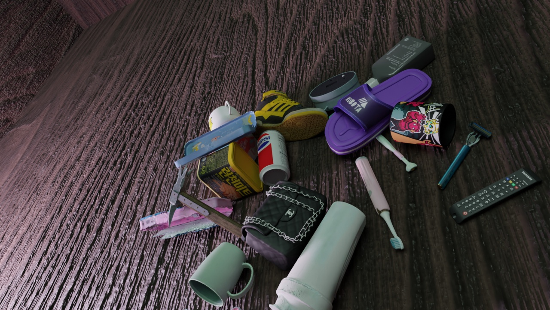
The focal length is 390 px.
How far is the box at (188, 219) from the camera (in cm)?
94.3
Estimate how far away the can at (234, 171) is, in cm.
92.8
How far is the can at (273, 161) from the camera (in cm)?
93.6
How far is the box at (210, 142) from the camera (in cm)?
94.9
